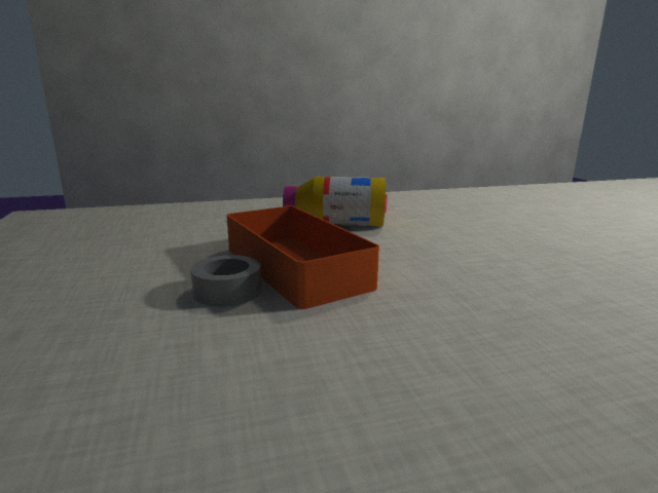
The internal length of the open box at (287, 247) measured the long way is 13.7 centimetres.
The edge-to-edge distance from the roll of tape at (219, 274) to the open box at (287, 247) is 0.6 centimetres.
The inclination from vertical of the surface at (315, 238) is 0 degrees.
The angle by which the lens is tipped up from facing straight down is 71 degrees.
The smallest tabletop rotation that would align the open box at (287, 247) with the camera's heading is 32 degrees.
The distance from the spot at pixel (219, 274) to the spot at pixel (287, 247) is 9.2 centimetres.
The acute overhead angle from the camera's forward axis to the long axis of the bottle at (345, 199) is 86 degrees.
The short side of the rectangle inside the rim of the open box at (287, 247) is 6.3 centimetres.
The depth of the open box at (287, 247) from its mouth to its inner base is 3.2 centimetres.
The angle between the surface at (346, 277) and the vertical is 0 degrees.
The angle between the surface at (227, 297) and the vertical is 0 degrees.
